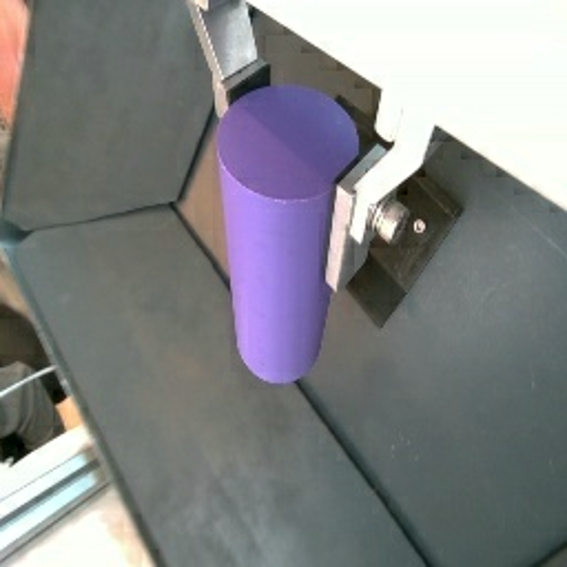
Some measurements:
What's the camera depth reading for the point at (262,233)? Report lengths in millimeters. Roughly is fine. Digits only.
110
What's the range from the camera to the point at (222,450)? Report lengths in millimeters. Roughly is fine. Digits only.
389
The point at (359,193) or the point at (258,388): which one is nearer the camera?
point at (359,193)
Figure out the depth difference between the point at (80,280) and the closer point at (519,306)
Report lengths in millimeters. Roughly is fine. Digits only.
161
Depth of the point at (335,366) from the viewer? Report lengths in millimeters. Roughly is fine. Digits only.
394
